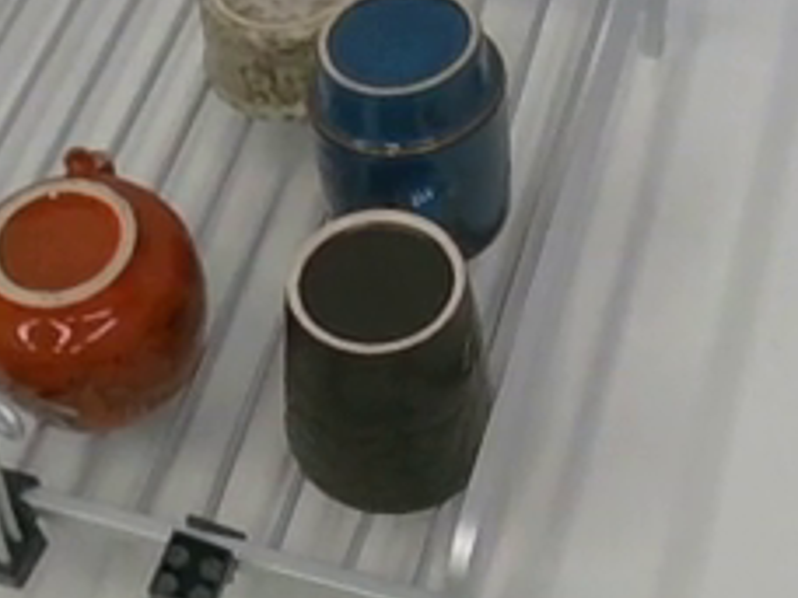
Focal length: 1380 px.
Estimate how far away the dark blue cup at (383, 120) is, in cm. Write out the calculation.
Actual size ≈ 6.0 cm
Edges: (313, 120), (505, 120)
Size in pixels = 505 - 313 = 192 px
Distance from the camera = focal length * actual size / size in pixels = 1380 * 6.0 / 192 = 43.1 cm
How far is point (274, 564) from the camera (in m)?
0.402
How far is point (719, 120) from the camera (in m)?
0.548
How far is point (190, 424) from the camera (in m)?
0.514
